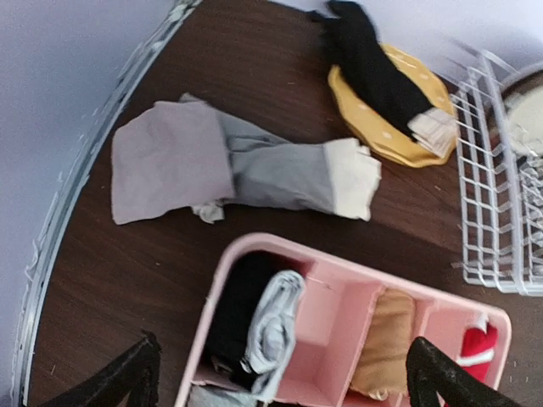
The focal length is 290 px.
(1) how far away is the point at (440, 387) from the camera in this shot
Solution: 6.5 cm.
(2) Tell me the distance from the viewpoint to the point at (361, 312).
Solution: 22.2 cm.
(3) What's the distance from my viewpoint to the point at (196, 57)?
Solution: 31.3 cm.
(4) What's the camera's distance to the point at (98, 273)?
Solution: 24.0 cm.
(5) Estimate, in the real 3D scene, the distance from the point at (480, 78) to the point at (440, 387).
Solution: 44.4 cm.
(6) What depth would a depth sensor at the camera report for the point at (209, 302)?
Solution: 17.7 cm.
